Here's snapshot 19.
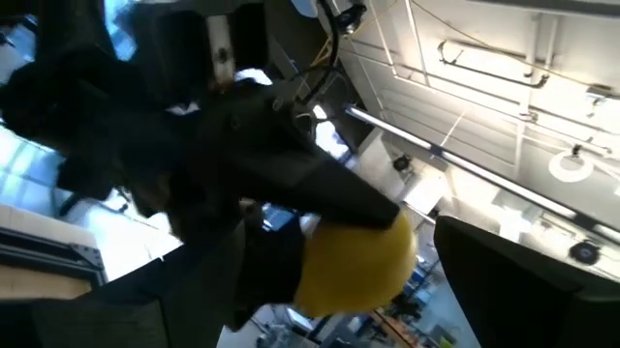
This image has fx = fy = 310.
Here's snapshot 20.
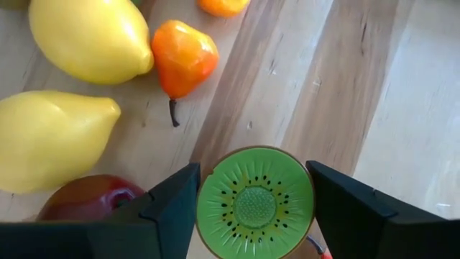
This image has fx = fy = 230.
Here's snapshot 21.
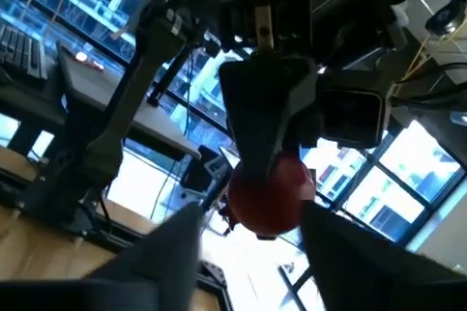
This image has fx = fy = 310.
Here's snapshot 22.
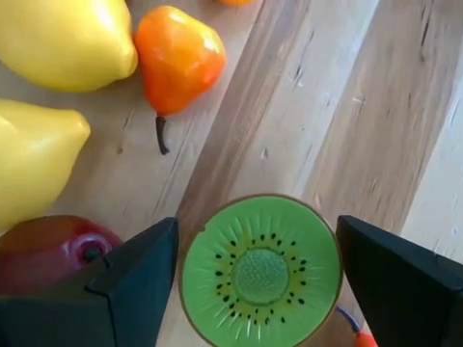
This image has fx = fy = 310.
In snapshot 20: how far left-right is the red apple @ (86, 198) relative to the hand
Left: 6.8 centimeters.

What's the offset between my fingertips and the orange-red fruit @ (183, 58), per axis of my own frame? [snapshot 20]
Left: 3.3 centimeters, up: 4.9 centimeters, forward: 1.0 centimeters.

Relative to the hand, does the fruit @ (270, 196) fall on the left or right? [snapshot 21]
Right.

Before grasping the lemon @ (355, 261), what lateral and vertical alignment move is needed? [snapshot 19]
Right: 0.3 centimeters, down: 1.0 centimeters.

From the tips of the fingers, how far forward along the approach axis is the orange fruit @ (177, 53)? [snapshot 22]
Approx. 1.0 centimeters.

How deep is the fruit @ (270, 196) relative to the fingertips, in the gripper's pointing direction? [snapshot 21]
Approx. 4.6 centimeters.

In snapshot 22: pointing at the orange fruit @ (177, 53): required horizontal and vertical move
Left: 2.8 centimeters, up: 5.6 centimeters.

